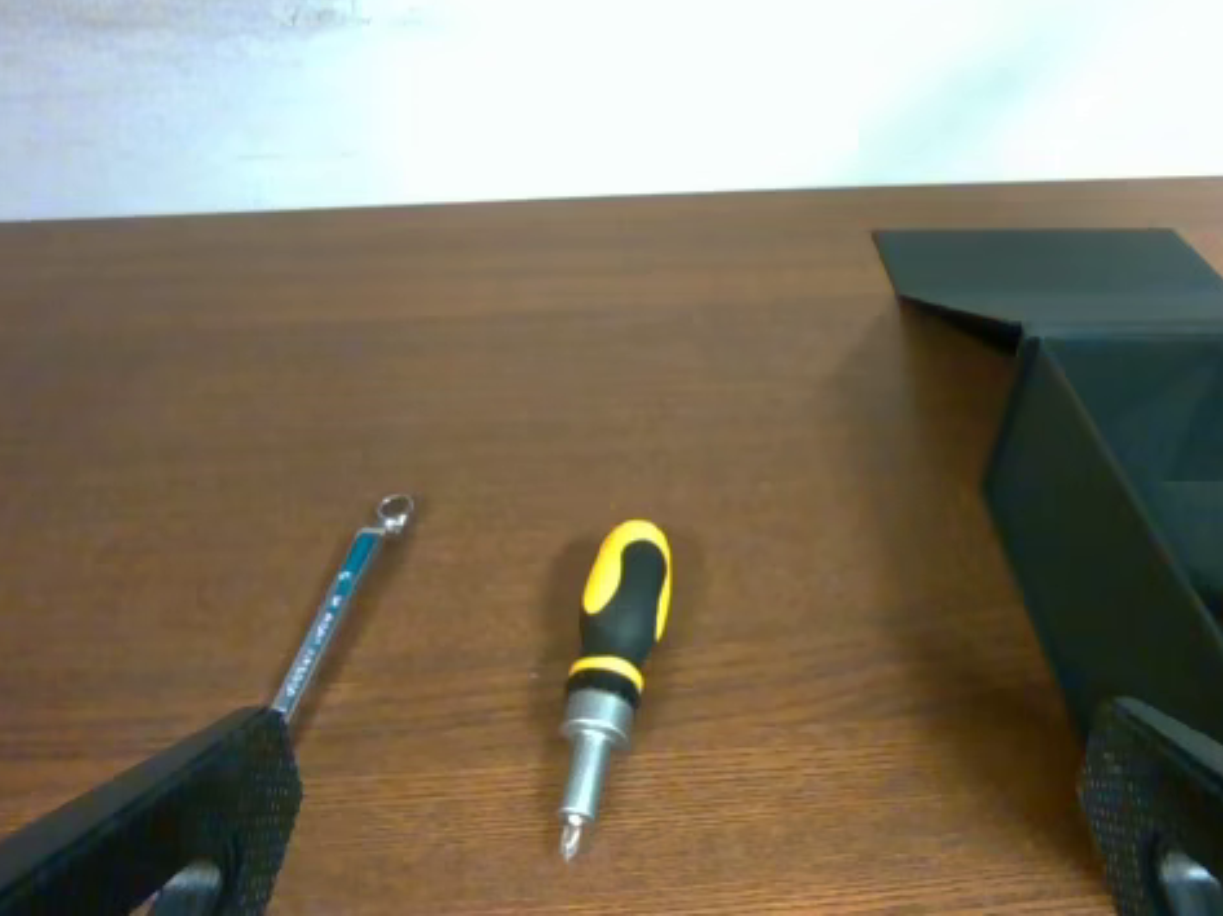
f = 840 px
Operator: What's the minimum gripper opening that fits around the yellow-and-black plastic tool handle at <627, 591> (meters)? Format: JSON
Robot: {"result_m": 0.029}
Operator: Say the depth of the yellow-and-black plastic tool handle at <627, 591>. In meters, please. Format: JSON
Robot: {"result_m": 0.286}
